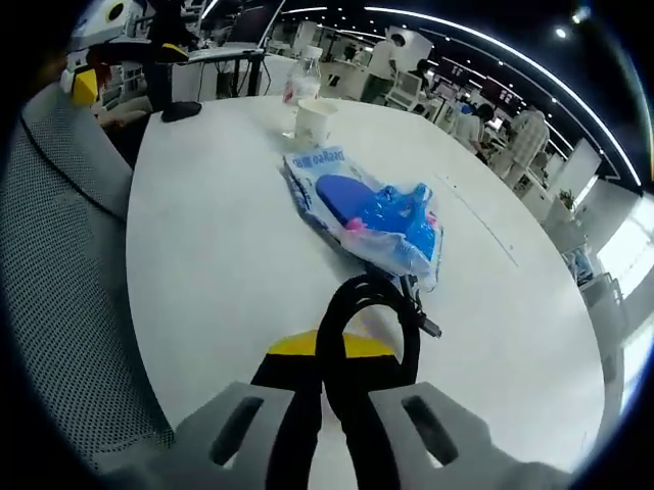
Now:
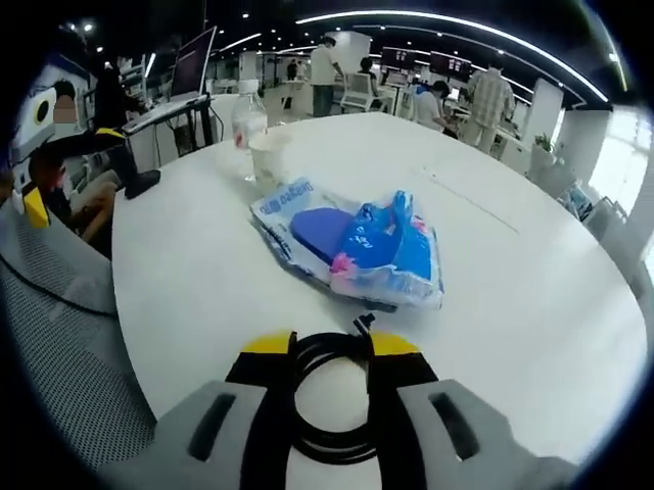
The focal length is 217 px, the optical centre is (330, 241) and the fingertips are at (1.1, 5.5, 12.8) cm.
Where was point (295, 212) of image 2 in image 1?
[323, 174]
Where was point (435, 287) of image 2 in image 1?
[432, 272]
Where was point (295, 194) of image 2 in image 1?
[328, 158]
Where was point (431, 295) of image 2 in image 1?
[427, 276]
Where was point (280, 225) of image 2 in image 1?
[307, 179]
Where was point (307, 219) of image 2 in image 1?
[332, 183]
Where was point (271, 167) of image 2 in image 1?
[313, 128]
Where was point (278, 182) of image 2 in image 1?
[315, 143]
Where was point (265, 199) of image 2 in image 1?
[299, 154]
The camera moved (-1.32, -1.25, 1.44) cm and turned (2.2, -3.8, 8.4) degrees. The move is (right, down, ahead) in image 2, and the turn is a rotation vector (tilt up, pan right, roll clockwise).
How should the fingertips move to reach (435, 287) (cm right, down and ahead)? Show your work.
Match in image 1: (432, 272)
Lens distortion: too large to triangulate
Depth ≈ 14.8 cm
Right of the camera ≈ 8.0 cm
Down from the camera ≈ 3.4 cm
Offset = (right, down, depth) − fingertips = (8.0, 3.4, 14.8) − (1.1, 5.5, 12.8) = (6.9, -2.1, 2.0) cm
Between the fingers? no
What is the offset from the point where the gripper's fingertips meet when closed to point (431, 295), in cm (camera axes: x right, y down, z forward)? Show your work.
Match in image 1: (427, 276)
Lens distortion: too large to triangulate
Depth ≈ 14.4 cm
Right of the camera ≈ 7.5 cm
Down from the camera ≈ 4.0 cm
Offset = (right, down, depth) − fingertips = (7.5, 4.0, 14.4) − (1.1, 5.5, 12.8) = (6.4, -1.5, 1.6) cm
Between the fingers? no
